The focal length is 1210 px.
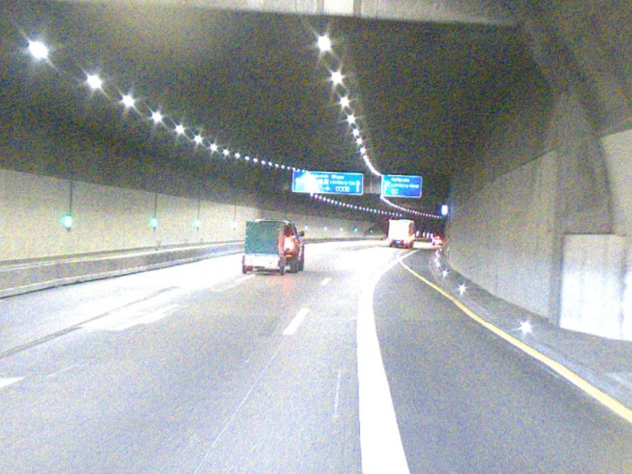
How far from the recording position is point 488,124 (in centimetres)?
3755

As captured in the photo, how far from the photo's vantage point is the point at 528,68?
26.1m

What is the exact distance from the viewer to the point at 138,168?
6534 cm

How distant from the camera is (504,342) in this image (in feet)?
57.0

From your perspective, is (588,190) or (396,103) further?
(396,103)

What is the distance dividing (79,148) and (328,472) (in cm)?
4563

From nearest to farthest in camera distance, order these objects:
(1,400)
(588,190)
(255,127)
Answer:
(1,400) → (588,190) → (255,127)

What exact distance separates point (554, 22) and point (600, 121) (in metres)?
1.87

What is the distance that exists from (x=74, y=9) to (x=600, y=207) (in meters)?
9.87

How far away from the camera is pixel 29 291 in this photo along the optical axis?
26876 millimetres

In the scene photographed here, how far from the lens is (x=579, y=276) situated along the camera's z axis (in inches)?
759

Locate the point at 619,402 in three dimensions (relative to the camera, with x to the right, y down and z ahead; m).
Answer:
(2.82, 1.47, 11.14)

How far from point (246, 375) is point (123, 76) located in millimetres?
19786

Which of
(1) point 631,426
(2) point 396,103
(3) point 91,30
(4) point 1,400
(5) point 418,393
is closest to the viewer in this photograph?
(1) point 631,426

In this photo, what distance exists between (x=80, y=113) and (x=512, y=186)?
66.2 feet

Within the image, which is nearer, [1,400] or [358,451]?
[358,451]

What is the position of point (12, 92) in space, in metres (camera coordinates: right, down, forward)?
(-9.10, -4.14, 37.17)

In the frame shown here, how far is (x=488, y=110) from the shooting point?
35.4m

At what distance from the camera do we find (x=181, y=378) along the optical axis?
12.5 m

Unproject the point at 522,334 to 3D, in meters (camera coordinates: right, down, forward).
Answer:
(3.13, 1.41, 18.22)

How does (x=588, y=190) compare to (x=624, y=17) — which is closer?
(x=624, y=17)

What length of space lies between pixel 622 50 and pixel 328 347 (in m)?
5.60

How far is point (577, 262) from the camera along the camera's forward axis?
1935 cm
